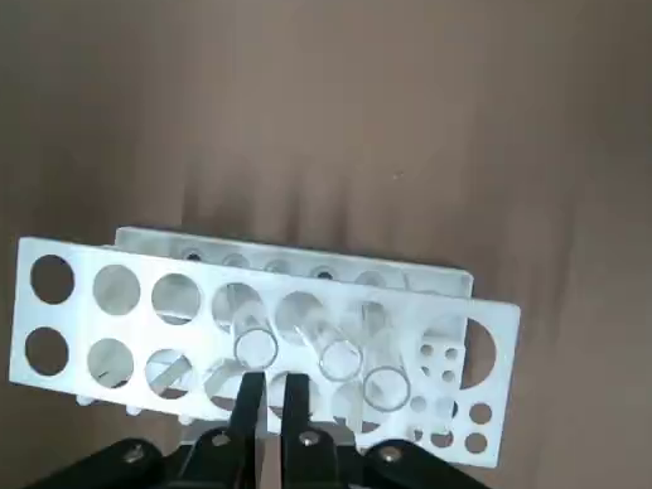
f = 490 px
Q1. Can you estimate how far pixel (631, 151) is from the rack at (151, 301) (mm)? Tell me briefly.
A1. Around 269mm, point to point.

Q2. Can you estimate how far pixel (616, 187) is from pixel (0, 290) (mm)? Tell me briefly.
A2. Around 394mm, point to point.

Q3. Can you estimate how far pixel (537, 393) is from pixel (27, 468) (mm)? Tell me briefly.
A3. Around 341mm, point to point.

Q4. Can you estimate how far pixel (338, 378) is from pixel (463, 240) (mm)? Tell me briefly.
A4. Around 129mm, point to point.

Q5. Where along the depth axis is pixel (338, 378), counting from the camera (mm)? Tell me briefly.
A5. Close to 206mm.

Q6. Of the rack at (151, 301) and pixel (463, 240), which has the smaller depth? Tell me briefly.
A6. The rack at (151, 301), I think.

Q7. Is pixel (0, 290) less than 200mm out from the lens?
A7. Nope.

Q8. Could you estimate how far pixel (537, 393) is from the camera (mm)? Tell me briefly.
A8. Estimated at 297mm.

